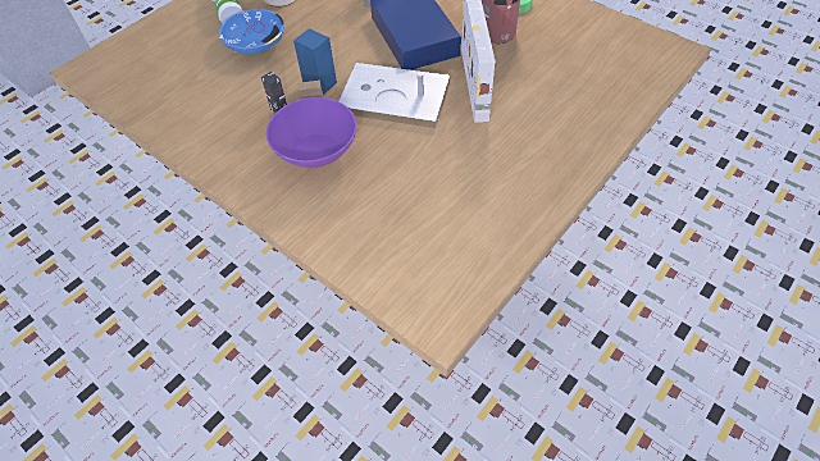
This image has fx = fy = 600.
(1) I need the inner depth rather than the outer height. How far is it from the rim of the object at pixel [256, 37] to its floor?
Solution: around 2.9 centimeters
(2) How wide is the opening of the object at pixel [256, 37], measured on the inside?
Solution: around 10.9 centimeters
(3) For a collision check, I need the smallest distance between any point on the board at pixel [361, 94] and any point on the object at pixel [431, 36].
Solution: around 1.0 centimeters
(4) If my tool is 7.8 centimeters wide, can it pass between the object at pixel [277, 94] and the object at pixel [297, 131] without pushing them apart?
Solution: nope
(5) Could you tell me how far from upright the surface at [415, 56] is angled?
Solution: around 1°
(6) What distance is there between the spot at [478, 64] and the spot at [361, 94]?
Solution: around 22.0 centimeters
